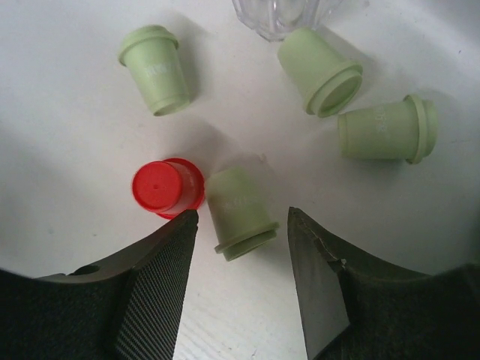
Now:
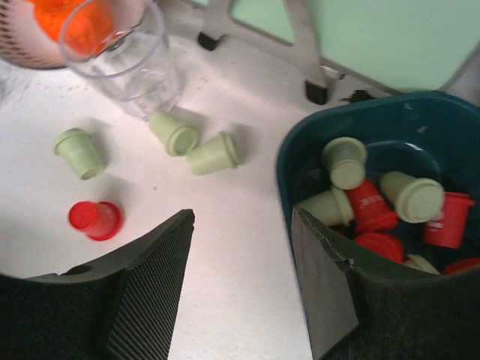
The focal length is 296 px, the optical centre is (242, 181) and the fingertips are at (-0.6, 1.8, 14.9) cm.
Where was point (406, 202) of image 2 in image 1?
out of view
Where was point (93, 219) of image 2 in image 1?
[172, 196]
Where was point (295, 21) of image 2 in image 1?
out of view
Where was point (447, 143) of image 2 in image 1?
out of view
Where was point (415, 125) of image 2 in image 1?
out of view
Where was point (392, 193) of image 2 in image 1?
out of view
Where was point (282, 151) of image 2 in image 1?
out of view
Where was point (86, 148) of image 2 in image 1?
[170, 65]
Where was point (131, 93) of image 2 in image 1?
out of view
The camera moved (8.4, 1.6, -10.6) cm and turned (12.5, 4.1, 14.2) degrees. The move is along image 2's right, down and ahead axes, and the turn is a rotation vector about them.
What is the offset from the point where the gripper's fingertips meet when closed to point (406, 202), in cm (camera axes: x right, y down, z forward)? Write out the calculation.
Match in image 1: out of view, so can't triangulate
Estimated depth ≈ 22.2 cm
Right of the camera = (x − centre x) × depth ÷ focal length = (406 − 242) × 22.2 ÷ 296 = 12.3 cm
Down from the camera = (y − centre y) × depth ÷ focal length = (202 − 181) × 22.2 ÷ 296 = 1.6 cm
From the fingertips = (right, down, depth) − fingertips = (12.3, 1.6, 22.2) − (-0.6, 1.8, 14.9) = (12.9, -0.2, 7.3) cm
Between the fingers? no
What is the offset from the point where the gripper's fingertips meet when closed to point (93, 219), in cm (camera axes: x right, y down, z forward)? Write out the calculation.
Match in image 1: (172, 196)
Lens distortion: small
Without the rotation = (172, 196) rotated by (-12.5, -4.1, -14.2) degrees = (160, 284)
Shift in x = 160 − 93 = 67 px
Pixels from centre = 160 − 242 = -82 px
Depth = (focal length × move right − pixels from centre × move ahead) ÷ shift = (296 × 8.4 − (-82) × (-10.6)) ÷ 67 = (2486.4 − 869.2) ÷ 67 = 1617.2 ÷ 67 = 24.1 cm
Right of the camera = (x − centre x) × depth ÷ focal length = (93 − 242) × 24.1 ÷ 296 = -12.1 cm
Down from the camera = (y − centre y) × depth ÷ focal length = (219 − 181) × 24.1 ÷ 296 = 3.1 cm
From the fingertips = (right, down, depth) − fingertips = (-12.1, 3.1, 24.1) − (-0.6, 1.8, 14.9) = (-11.5, 1.3, 9.2) cm
Between the fingers? no
